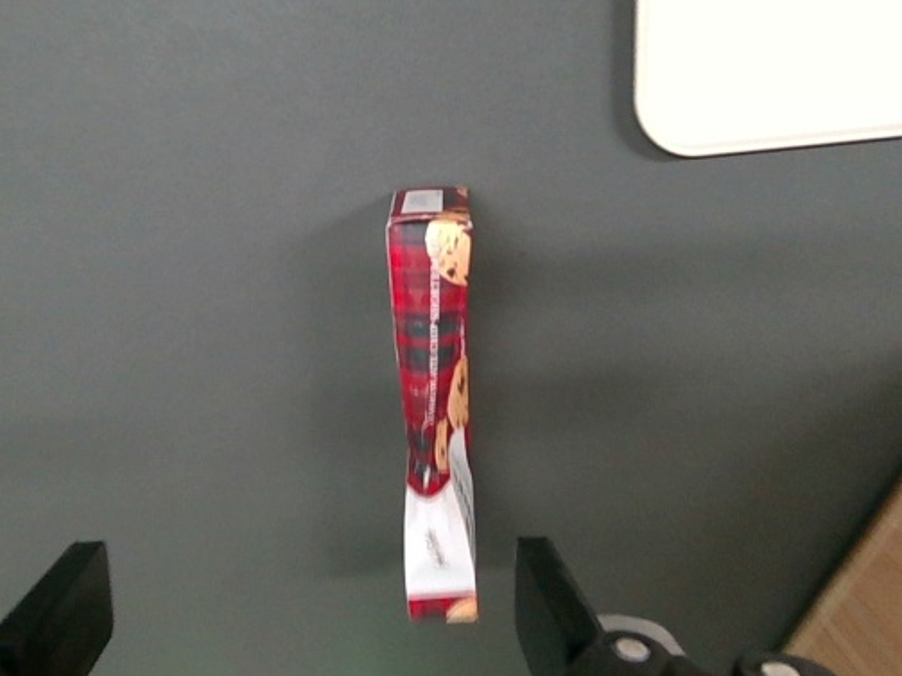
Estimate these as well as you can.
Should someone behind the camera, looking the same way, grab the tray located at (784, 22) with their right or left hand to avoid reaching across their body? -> Right.
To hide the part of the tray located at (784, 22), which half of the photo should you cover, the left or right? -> Right.
